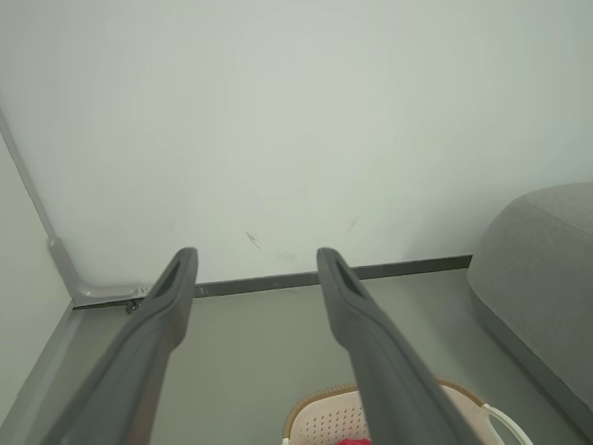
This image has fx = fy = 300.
### Does the basket at 325,415 appear closer to the camera than the surface at 272,204 in this picture? True or false?
true

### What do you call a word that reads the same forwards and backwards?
A palindrome

### What is the distance between the surface at 503,186 and the basket at 325,415, measured point to point? Answer in cm.
approx. 77 centimetres

### what is distance of the surface at 212,369 to the camera
Answer in cm.
approx. 66 centimetres

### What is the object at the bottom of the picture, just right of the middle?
A light-coloured basket with a handle

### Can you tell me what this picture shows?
Two dark gripper fingers reach out over a grey floor in front of a plain white wall, with part of a light-coloured basket below and a rounded grey piece of furniture to the side.

